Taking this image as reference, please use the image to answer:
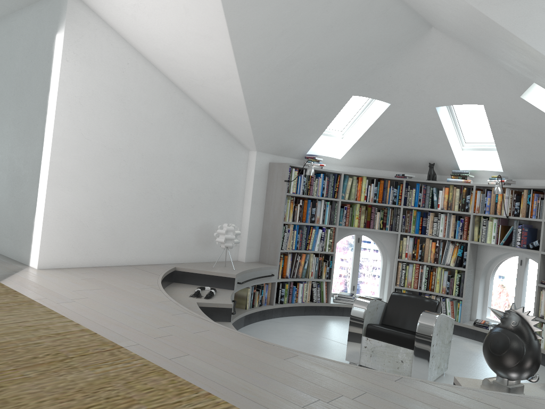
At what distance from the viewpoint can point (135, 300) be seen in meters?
3.58

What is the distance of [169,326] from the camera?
2984 millimetres

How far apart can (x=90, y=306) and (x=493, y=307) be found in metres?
26.1

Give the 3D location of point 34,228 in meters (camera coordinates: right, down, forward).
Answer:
(-2.23, 0.36, 4.44)

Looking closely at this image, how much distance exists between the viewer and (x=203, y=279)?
5.23 meters

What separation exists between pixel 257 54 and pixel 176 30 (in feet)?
2.53

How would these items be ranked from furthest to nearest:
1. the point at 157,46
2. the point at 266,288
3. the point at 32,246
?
the point at 266,288
the point at 157,46
the point at 32,246

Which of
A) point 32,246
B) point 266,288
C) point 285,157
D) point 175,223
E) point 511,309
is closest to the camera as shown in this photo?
point 511,309

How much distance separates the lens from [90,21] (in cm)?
456

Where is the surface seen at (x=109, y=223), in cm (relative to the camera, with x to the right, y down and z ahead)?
(-167, 34, 486)

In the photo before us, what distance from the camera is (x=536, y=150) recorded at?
5622 millimetres

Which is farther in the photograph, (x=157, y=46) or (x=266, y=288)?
(x=266, y=288)

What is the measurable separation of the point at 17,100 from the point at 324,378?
4.36 meters

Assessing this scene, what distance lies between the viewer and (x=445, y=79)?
5506 millimetres

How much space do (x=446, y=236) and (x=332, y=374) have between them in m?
4.66

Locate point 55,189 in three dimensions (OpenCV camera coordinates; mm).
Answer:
(-2032, -9, 4409)

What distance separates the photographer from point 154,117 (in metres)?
5.17

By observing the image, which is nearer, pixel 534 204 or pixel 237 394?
pixel 237 394

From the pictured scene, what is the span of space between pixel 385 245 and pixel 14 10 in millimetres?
5670

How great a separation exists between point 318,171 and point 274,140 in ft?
3.42

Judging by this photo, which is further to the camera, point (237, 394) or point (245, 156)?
point (245, 156)

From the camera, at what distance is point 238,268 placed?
5.67 meters

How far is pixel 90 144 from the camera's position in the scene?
15.2ft
